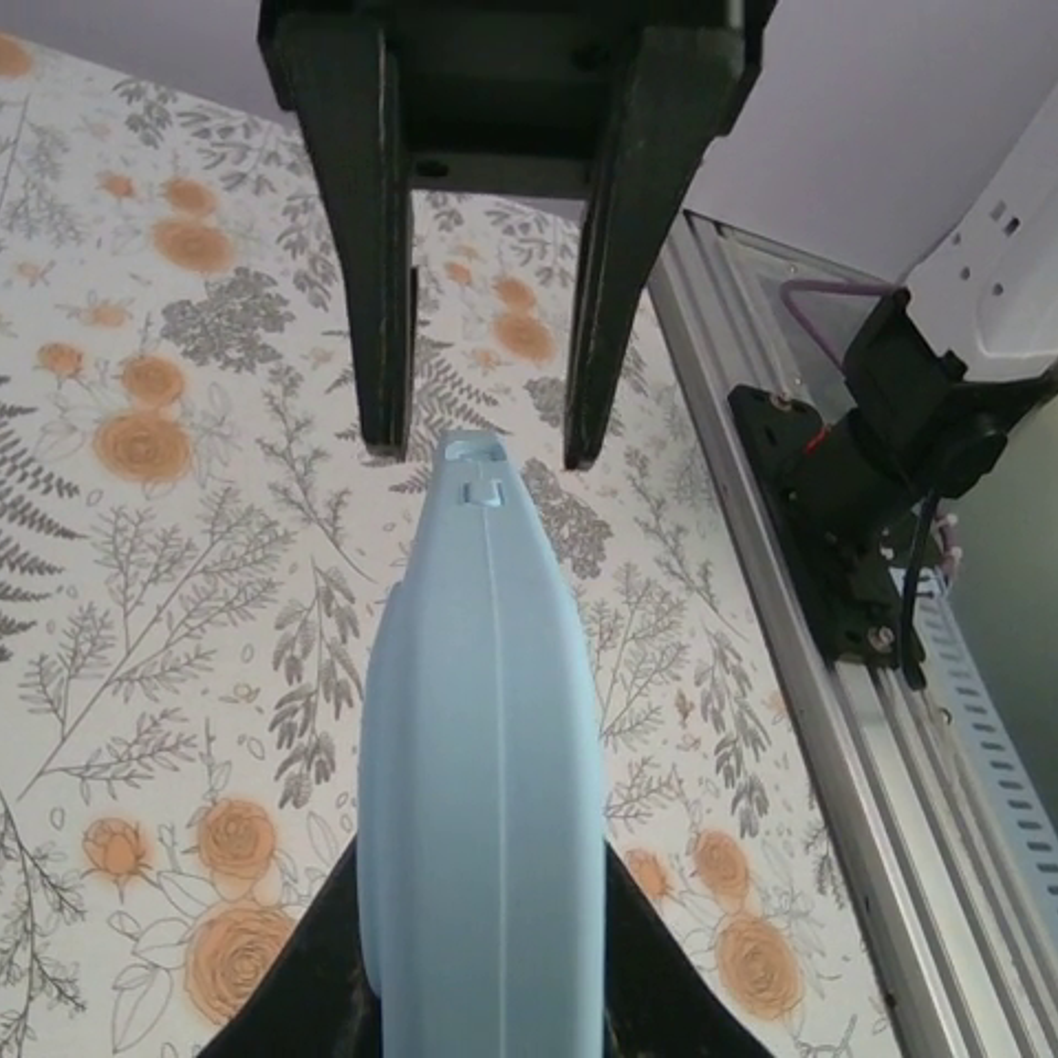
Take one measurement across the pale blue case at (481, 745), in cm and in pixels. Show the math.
Actual size ≈ 1.7 cm
Edges: (362, 745), (598, 745)
Apparent size = 598 − 362 = 236 px
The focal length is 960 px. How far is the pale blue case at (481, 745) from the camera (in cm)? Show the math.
Distance = focal length × actual size ÷ apparent size = 960 × 1.7 ÷ 236 = 6.9 cm
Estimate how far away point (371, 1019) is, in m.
0.070
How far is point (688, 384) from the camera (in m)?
0.644
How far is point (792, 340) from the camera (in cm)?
70.7
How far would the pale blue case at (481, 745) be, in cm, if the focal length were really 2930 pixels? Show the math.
Distance = focal length × actual size ÷ apparent size = 2930 × 1.7 ÷ 236 = 21.1 cm
